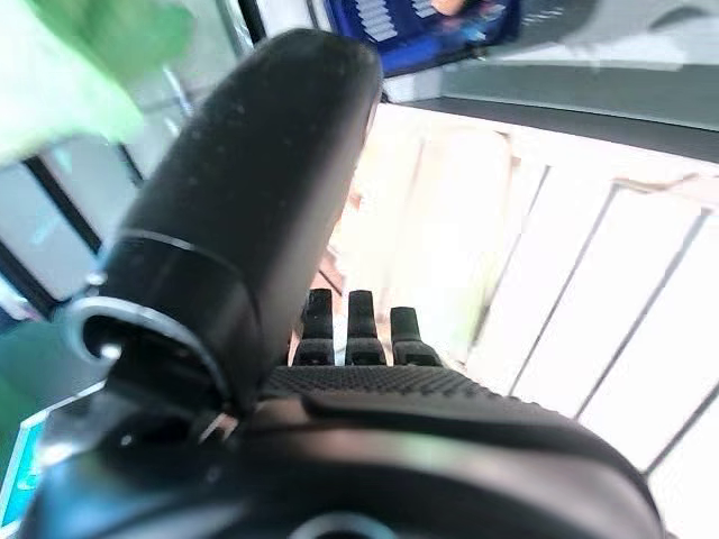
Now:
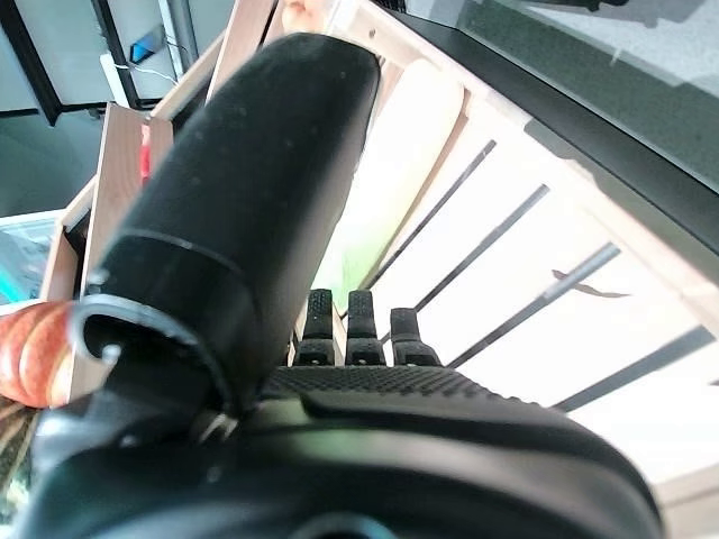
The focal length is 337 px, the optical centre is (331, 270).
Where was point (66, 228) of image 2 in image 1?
hidden
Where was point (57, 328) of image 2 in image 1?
hidden
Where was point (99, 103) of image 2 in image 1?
hidden
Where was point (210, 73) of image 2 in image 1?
hidden
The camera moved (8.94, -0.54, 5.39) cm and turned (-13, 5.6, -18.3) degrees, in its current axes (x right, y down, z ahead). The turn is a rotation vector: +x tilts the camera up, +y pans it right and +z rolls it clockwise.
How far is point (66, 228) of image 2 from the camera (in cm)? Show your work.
In image 1: hidden, so can't triangulate
Estimated depth ≈ 87.3 cm
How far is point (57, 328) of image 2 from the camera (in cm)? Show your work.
In image 1: hidden, so can't triangulate
Estimated depth ≈ 38.8 cm
